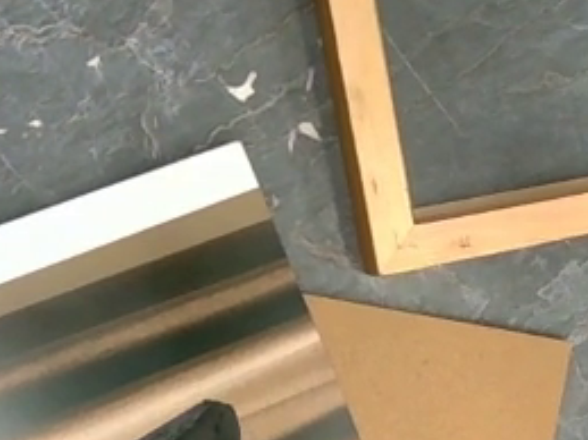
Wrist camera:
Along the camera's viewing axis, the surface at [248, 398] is 33.7 cm out.
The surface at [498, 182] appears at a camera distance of 35.6 cm.
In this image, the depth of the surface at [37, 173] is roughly 33.0 cm.
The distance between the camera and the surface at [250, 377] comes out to 33.7 cm.
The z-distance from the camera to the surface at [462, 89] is 35.4 cm.
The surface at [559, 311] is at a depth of 36.2 cm.
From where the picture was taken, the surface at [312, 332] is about 34.0 cm away.
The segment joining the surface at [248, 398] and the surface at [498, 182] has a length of 11.8 cm.
